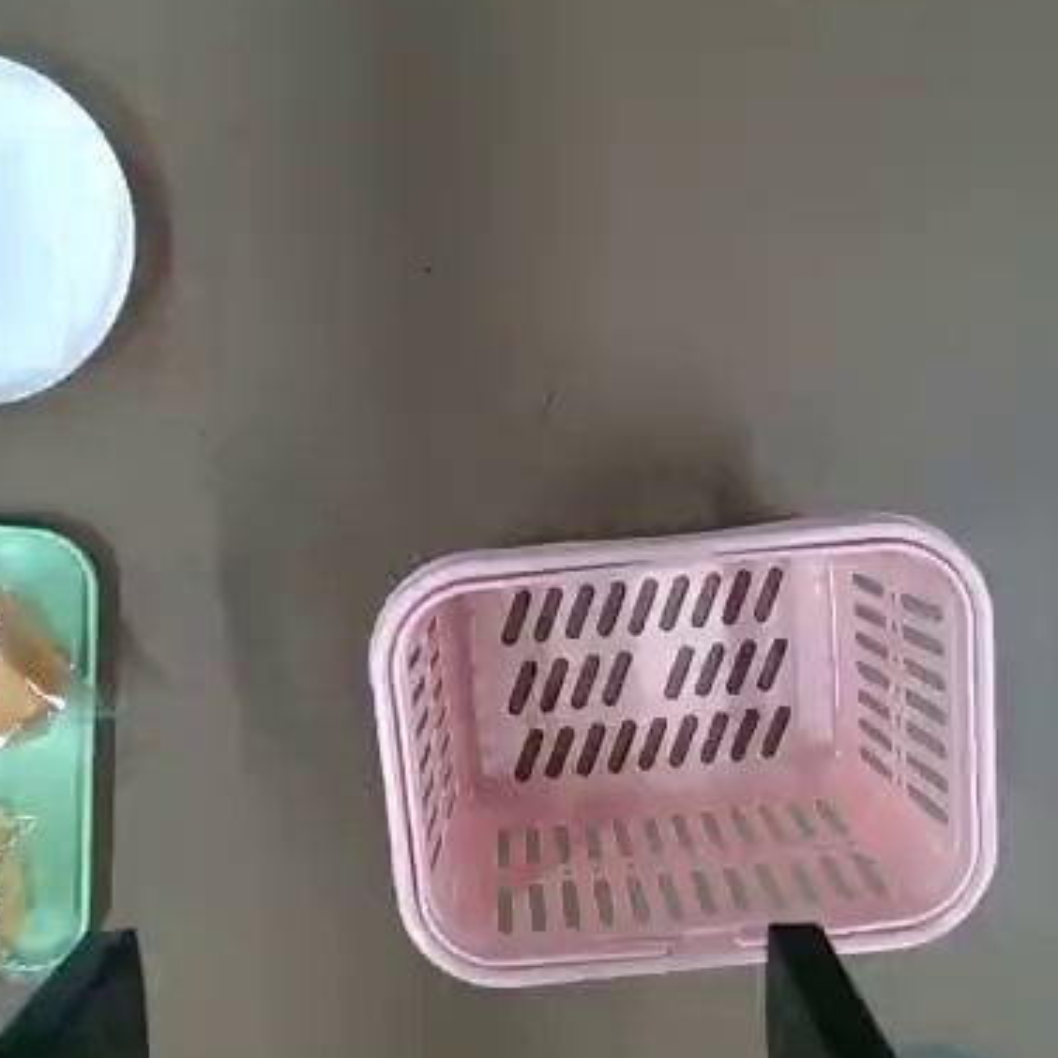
I'm curious how wide the small pink basket is. Round it.
Answer:
28 cm.
So how far away from us is the small pink basket in this picture? Round it.
Answer:
64 cm.
